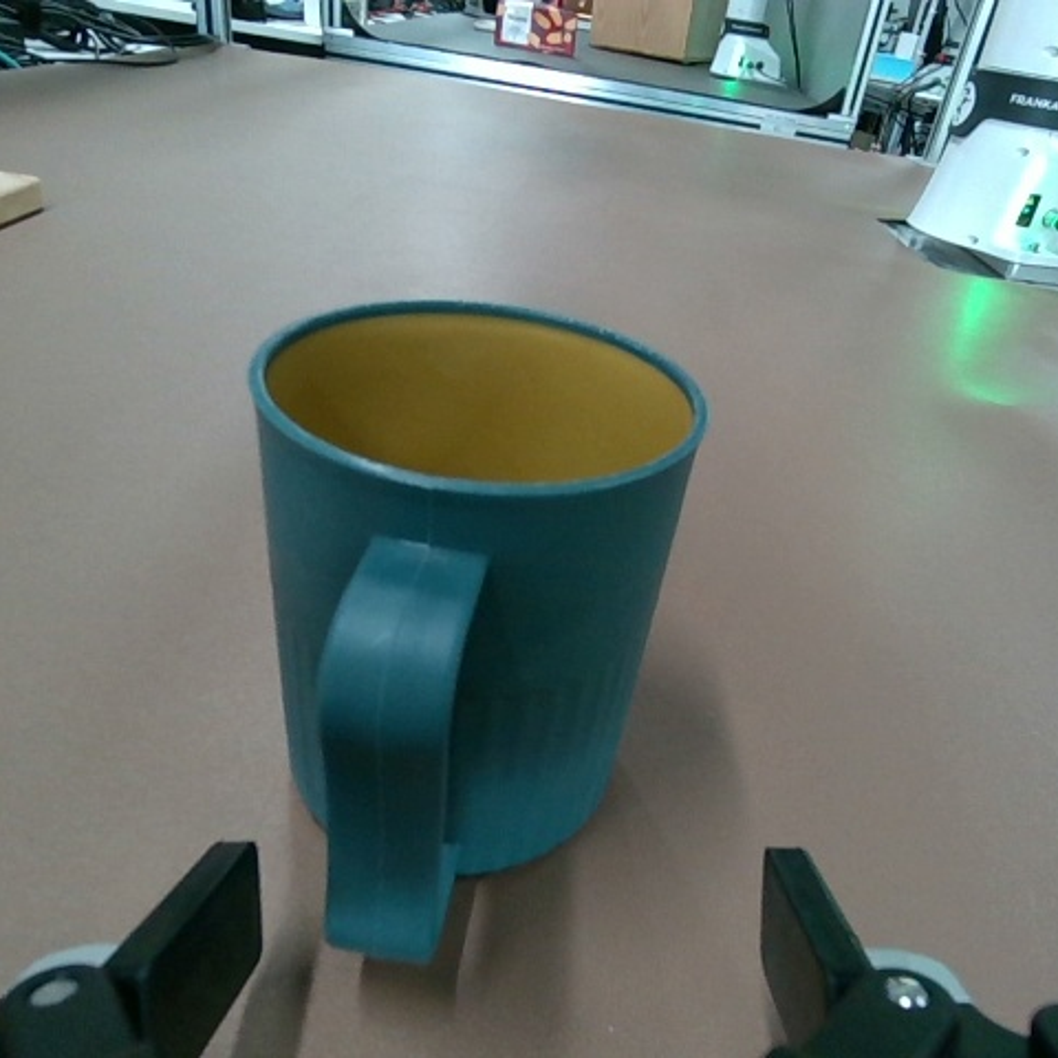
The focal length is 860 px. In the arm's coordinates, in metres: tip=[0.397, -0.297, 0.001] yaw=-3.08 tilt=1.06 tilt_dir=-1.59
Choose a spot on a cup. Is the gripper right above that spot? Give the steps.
Cup: at (486, 596)
Spot straight below the gripper: (509, 903)
Offset right in the image: about -0.010 m
Offset up in the image: about 0.003 m
Image right, in the arm's axes = (cos(yaw), sin(yaw)) = (cos(-3.08), sin(-3.08)) = (-0.998, -0.062)
Image up, in the arm's axes = (-sin(yaw), cos(yaw)) = (0.062, -0.998)
Move = offset right * image right + offset up * image up = -0.010 * (-0.998, -0.062) + 0.003 * (0.062, -0.998) = (0.010, -0.002) m
Target = tip + move = (0.397, -0.297) + (0.010, -0.002) = (0.407, -0.299) m
Distance to move = sqrt(0.010^2 + (-0.002)^2) = 0.010 m
Lined up (within 0.02 m)? 0.010 < 0.02, so yes
